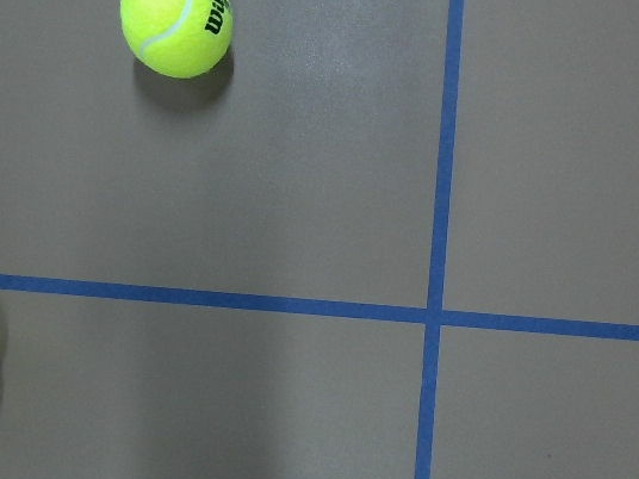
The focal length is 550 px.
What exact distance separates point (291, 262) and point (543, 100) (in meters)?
0.203

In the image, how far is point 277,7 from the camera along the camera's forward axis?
380mm

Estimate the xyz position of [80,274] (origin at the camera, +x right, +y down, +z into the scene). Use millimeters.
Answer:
(-160, 24, 364)

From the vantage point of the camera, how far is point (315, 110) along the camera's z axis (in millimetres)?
376

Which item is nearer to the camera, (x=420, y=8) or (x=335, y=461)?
(x=335, y=461)

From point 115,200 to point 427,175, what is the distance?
8.32 inches

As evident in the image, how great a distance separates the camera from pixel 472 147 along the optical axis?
0.376m

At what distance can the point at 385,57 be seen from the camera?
0.379 meters

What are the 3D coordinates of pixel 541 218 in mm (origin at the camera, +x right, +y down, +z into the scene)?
(149, -14, 373)

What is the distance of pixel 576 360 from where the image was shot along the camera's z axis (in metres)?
0.367

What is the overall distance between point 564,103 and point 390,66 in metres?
0.120

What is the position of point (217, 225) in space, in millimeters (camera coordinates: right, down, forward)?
(-69, -9, 369)

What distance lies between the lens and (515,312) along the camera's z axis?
369mm

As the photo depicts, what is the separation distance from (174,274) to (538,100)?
272 mm

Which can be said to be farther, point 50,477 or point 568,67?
point 568,67

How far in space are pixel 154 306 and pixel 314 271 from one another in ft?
0.359

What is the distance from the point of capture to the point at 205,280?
36.6cm

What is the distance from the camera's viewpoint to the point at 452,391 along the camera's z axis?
363 millimetres

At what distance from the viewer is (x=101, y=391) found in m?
0.359

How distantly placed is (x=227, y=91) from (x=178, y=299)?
14.5 cm
